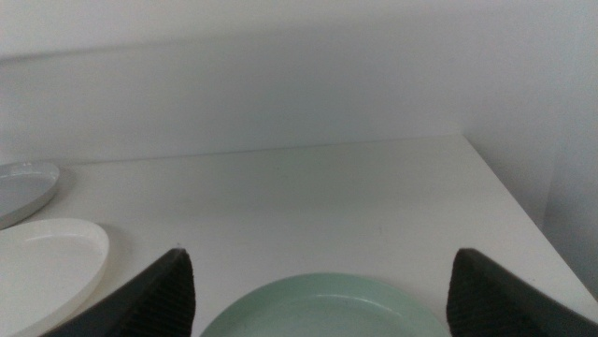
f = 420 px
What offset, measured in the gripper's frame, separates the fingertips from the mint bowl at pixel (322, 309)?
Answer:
Right: 14 millimetres, then down: 153 millimetres, then forward: 185 millimetres.
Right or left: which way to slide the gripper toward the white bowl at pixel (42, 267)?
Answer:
Left.
